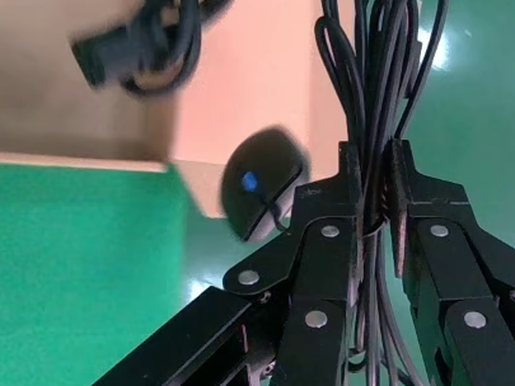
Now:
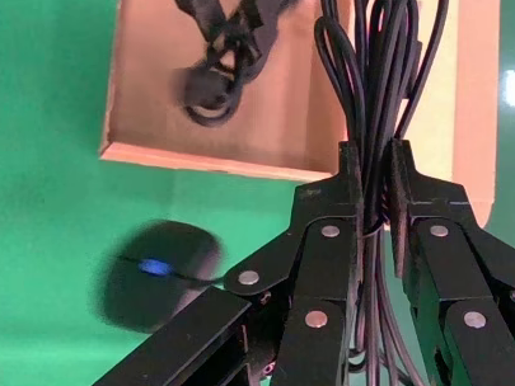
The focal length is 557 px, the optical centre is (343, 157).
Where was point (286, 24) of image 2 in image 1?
[115, 1]
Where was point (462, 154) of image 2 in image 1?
[318, 131]
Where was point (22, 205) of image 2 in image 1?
out of view
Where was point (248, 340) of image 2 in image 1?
on the gripper
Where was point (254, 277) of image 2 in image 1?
on the gripper
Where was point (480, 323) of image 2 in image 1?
on the gripper
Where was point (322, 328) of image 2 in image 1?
on the gripper
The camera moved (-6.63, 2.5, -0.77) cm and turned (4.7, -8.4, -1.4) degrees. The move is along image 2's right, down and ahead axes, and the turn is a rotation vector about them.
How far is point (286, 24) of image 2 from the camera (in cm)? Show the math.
Match in image 1: (115, 1)
Lens distortion: small
Corrected for the turn = (115, 1) rotated by (-4.7, 8.4, 1.4) degrees = (212, 51)
Parallax in x = 212 − 286 = -74 px
Pixels from centre = 212 − 343 = -131 px
Depth = (focal length × move right − pixels from centre × move ahead) ÷ parallax = (557 × (-6.63) − (-131) × (-0.77)) ÷ (-74) = (-3692.91 − 100.87) ÷ (-74) = -3793.78 ÷ (-74) = 51.3 cm
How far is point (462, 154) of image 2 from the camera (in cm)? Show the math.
Match in image 1: (318, 131)
Lens distortion: small
Corrected for the turn = (318, 131) rotated by (-4.7, 8.4, 1.4) degrees = (400, 177)
Parallax in x = 400 − 462 = -62 px
Pixels from centre = 400 − 343 = 57 px
Depth = (focal length × move right − pixels from centre × move ahead) ÷ parallax = (557 × (-6.63) − 57 × (-0.77)) ÷ (-62) = (-3692.91 − (-43.89)) ÷ (-62) = -3649.02 ÷ (-62) = 58.9 cm
